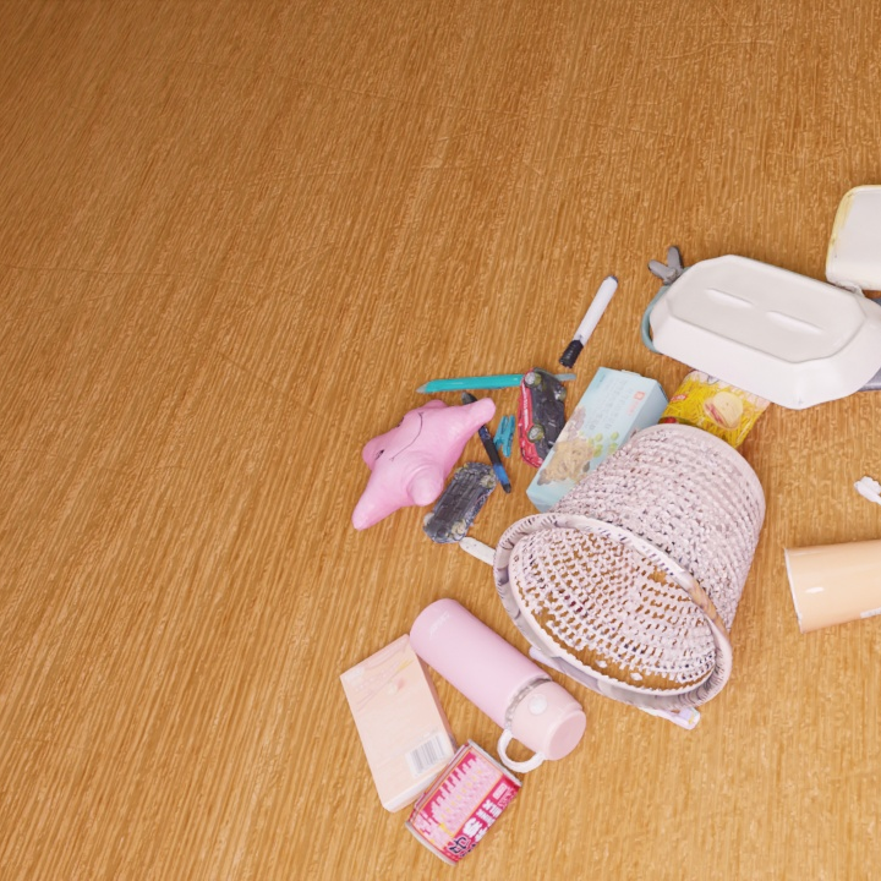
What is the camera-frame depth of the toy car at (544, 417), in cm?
124.0
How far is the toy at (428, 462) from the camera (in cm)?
125.6
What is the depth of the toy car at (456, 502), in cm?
122.5
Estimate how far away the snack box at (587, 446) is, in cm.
119.0
